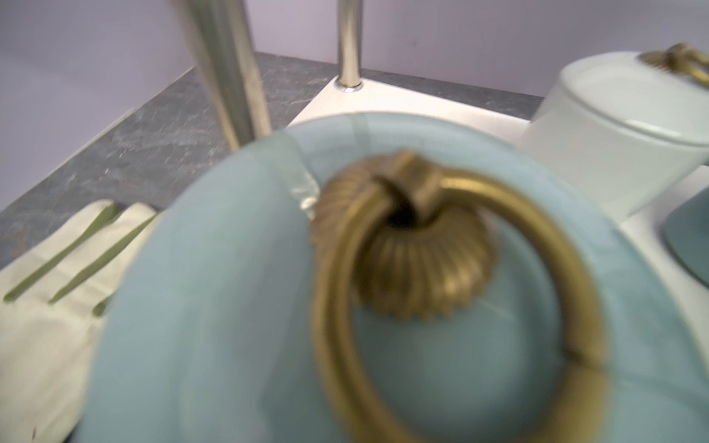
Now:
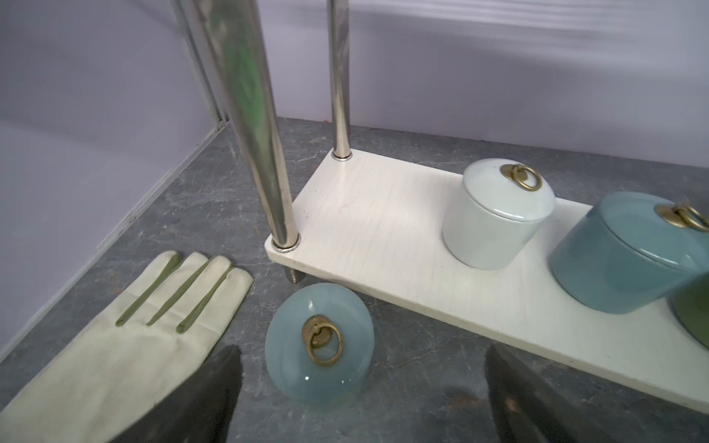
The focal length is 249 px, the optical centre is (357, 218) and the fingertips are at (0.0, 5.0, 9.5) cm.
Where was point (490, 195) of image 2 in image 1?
[623, 98]
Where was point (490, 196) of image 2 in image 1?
[623, 100]
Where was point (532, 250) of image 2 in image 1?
[639, 217]
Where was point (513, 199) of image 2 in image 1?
[673, 103]
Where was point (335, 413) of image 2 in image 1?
out of view
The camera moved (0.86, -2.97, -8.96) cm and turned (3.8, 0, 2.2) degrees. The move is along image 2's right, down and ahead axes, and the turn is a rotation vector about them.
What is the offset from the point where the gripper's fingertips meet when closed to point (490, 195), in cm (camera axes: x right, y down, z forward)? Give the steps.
Same point in image 1: (623, 98)
Lens distortion: small
Corrected for the turn = (623, 98) rotated by (-3.8, 0, -2.2) degrees = (611, 108)
Disparity in x = 611 - 490 = 121 px
Pixels from centre = 611 - 357 = 254 px
Depth = (focal length * move right - pixels from centre * move ahead) / disparity = (249 * 0.86 - 254 * (-8.96)) / 121 = (214.14 - (-2275.84)) / 121 = 2489.98 / 121 = 20.6 cm
Right of the camera = (x - centre x) * depth / focal length = (490 - 357) * 20.6 / 249 = 11.0 cm
Down from the camera = (y - centre y) * depth / focal length = (195 - 218) * 20.6 / 249 = -1.9 cm
From the fingertips = (right, down, depth) - fingertips = (11.0, -1.9, 20.6) - (0.0, 5.0, 9.5) = (11.0, -6.9, 11.1) cm
Between the fingers? no
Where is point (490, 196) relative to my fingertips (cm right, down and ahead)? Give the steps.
Same point in image 1: (623, 100)
Lens distortion: small
Corrected for the turn = (623, 100) rotated by (-3.8, 0, -2.2) degrees = (611, 110)
Disparity in x = 611 - 490 = 121 px
Pixels from centre = 611 - 357 = 254 px
Depth = (focal length * move right - pixels from centre * move ahead) / disparity = (249 * 0.86 - 254 * (-8.96)) / 121 = (214.14 - (-2275.84)) / 121 = 2489.98 / 121 = 20.6 cm
Right of the camera = (x - centre x) * depth / focal length = (490 - 357) * 20.6 / 249 = 11.0 cm
Down from the camera = (y - centre y) * depth / focal length = (196 - 218) * 20.6 / 249 = -1.8 cm
From the fingertips = (right, down, depth) - fingertips = (11.0, -1.8, 20.6) - (0.0, 5.0, 9.5) = (11.0, -6.8, 11.1) cm
Between the fingers? no
